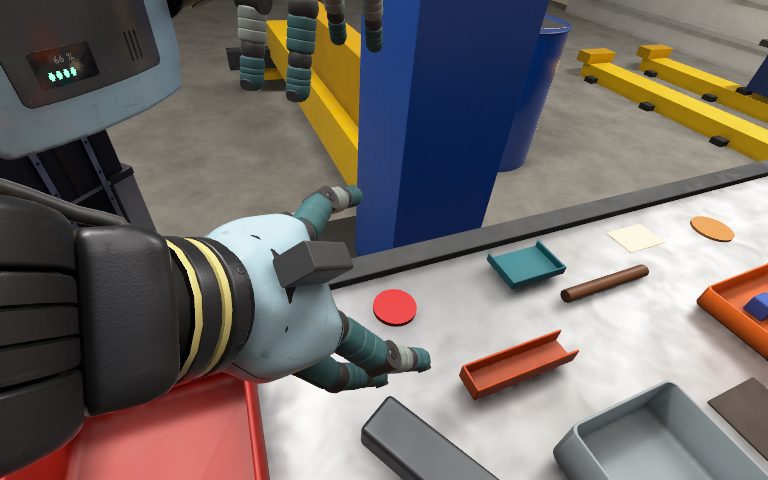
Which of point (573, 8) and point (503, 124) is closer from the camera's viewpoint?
point (503, 124)

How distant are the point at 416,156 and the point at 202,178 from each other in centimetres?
170.1

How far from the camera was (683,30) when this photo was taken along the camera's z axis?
524.6cm

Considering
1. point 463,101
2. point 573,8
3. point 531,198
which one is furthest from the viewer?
point 573,8

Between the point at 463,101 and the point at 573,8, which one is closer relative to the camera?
the point at 463,101

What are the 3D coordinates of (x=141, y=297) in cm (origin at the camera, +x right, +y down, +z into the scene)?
(-7.7, 1.8, 12.6)

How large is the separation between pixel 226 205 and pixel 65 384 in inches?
87.44

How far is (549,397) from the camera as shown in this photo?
462 millimetres

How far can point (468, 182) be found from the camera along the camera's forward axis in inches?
50.24

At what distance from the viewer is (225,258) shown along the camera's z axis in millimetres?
158

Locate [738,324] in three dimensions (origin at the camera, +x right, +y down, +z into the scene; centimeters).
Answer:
(48.8, 11.6, 54.2)

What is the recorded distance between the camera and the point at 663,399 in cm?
42.3

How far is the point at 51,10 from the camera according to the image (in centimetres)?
42.8

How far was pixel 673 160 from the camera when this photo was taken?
293.3cm

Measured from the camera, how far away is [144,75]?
0.556m

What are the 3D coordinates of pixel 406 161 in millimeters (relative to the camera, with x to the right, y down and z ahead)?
(64, -224, 1121)

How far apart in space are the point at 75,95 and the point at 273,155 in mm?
2185

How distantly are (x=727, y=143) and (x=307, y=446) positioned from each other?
407.3 cm

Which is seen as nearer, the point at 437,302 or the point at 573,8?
the point at 437,302

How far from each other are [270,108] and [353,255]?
1.924m

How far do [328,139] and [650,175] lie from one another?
2259 mm

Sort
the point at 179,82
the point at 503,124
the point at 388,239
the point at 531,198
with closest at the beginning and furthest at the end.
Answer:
the point at 179,82 < the point at 503,124 < the point at 388,239 < the point at 531,198

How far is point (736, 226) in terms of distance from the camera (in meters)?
0.748
